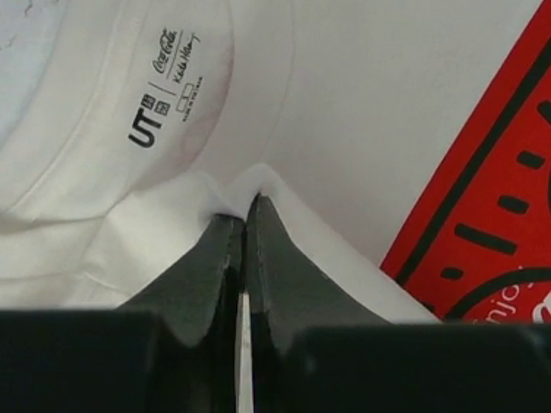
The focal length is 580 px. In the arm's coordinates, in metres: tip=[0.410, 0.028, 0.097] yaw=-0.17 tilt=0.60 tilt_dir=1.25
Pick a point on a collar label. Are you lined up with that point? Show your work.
Collar label: pixel (163, 87)
Spot straight below the gripper: (226, 128)
Offset right in the picture ≈ -0.024 m
Offset up in the picture ≈ 0.017 m
Picture right, in the arm's axes = (cos(yaw), sin(yaw)) = (cos(-0.17), sin(-0.17)) = (0.986, -0.169)
Picture up, in the arm's axes = (-sin(yaw), cos(yaw)) = (0.169, 0.986)
Move = offset right * picture right + offset up * picture up = -0.024 * (0.986, -0.169) + 0.017 * (0.169, 0.986) = (-0.021, 0.021) m
Goal = tip + move = (0.410, 0.028) + (-0.021, 0.021) = (0.389, 0.049) m
Length of the move = sqrt((-0.021)^2 + 0.021^2) = 0.030 m
Lined up (within 0.02 m)? 0.030 >= 0.02, so no
